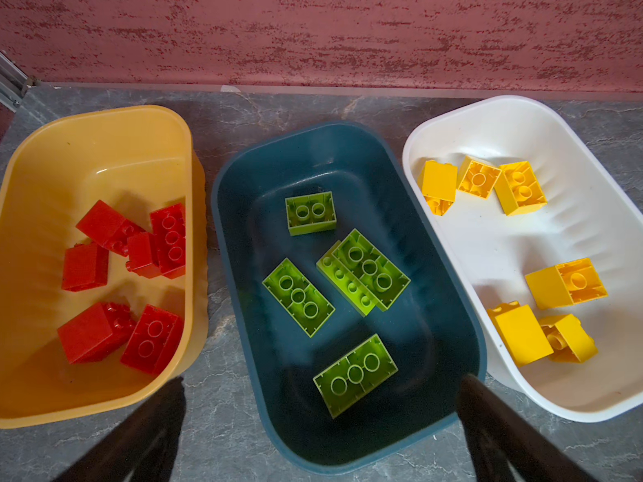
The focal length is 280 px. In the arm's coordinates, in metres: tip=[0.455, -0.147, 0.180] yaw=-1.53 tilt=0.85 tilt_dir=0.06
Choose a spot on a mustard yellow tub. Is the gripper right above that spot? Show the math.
Mustard yellow tub: at (118, 156)
Where the gripper would land: (321, 372)
Error right in the picture ≈ -0.224 m
Error up in the picture ≈ 0.204 m
Picture right, in the arm's axes = (cos(yaw), sin(yaw)) = (cos(-1.53), sin(-1.53)) = (0.041, -0.999)
Picture up, in the arm's axes = (-sin(yaw), cos(yaw)) = (0.999, 0.041)
Move = error right × picture right + error up × picture up = -0.224 × (0.041, -0.999) + 0.204 × (0.999, 0.041) = (0.195, 0.232) m
New position = tip + move = (0.455, -0.147) + (0.195, 0.232) = (0.650, 0.085) m
Distance to move = √(0.195² + 0.232²) = 0.303 m
Lined up (within 0.02 m)? 0.303 ≥ 0.02, so no
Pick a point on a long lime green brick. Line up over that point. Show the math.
Long lime green brick: at (366, 367)
Where the gripper would land: (321, 372)
Error right in the picture ≈ 0.036 m
Error up in the picture ≈ 0.004 m
Picture right, in the arm's axes = (cos(yaw), sin(yaw)) = (cos(-1.53), sin(-1.53)) = (0.041, -0.999)
Picture up, in the arm's axes = (-sin(yaw), cos(yaw)) = (0.999, 0.041)
Move = error right × picture right + error up × picture up = 0.036 × (0.041, -0.999) + 0.004 × (0.999, 0.041) = (0.005, -0.036) m
New position = tip + move = (0.455, -0.147) + (0.005, -0.036) = (0.460, -0.183) m
Distance to move = √(0.005² + (-0.036)²) = 0.036 m
Already lined up (within 0.02 m)? 0.036 ≥ 0.02, so no
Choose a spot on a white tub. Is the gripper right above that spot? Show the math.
White tub: at (627, 377)
Where the gripper would land: (321, 372)
Error right in the picture ≈ 0.225 m
Error up in the picture ≈ -0.004 m
Picture right, in the arm's axes = (cos(yaw), sin(yaw)) = (cos(-1.53), sin(-1.53)) = (0.041, -0.999)
Picture up, in the arm's axes = (-sin(yaw), cos(yaw)) = (0.999, 0.041)
Move = error right × picture right + error up × picture up = 0.225 × (0.041, -0.999) + (-0.004) × (0.999, 0.041) = (0.005, -0.225) m
New position = tip + move = (0.455, -0.147) + (0.005, -0.225) = (0.460, -0.372) m
Distance to move = √(0.005² + (-0.225)²) = 0.225 m
Lined up (within 0.02 m)? 0.225 ≥ 0.02, so no
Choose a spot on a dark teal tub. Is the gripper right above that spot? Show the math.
Dark teal tub: at (336, 158)
Where the gripper would land: (321, 372)
Error right in the picture ≈ 0.017 m
Error up in the picture ≈ 0.192 m
Picture right, in the arm's axes = (cos(yaw), sin(yaw)) = (cos(-1.53), sin(-1.53)) = (0.041, -0.999)
Picture up, in the arm's axes = (-sin(yaw), cos(yaw)) = (0.999, 0.041)
Move = error right × picture right + error up × picture up = 0.017 × (0.041, -0.999) + 0.192 × (0.999, 0.041) = (0.193, -0.009) m
New position = tip + move = (0.455, -0.147) + (0.193, -0.009) = (0.648, -0.156) m
Distance to move = √(0.193² + (-0.009)²) = 0.193 m
Lined up (within 0.02 m)? 0.193 ≥ 0.02, so no
